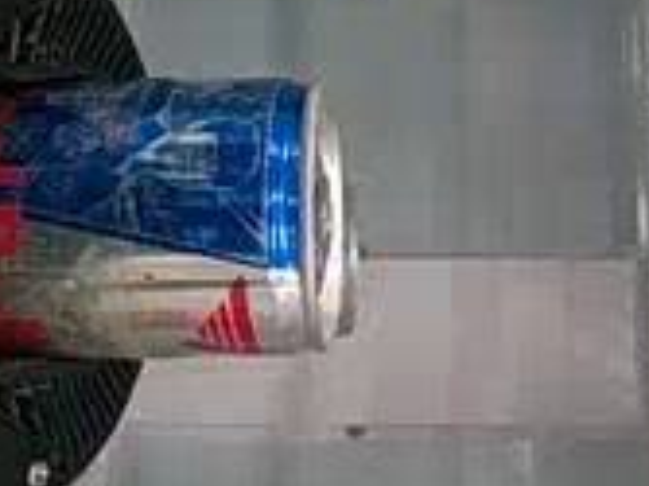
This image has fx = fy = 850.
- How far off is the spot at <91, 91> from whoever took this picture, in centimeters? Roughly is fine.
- 16 cm.
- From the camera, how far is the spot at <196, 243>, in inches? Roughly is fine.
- 6 in.
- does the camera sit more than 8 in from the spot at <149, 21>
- Yes.
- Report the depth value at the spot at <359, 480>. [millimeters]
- 423 mm.
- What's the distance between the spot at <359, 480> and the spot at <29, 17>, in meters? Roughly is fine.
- 0.32 m.
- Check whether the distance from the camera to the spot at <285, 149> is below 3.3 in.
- No.
